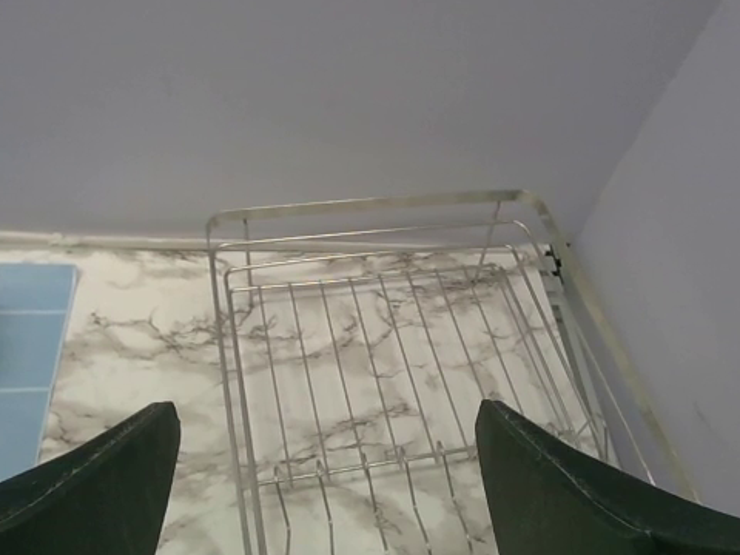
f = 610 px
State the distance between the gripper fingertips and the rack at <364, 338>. 0.44 m
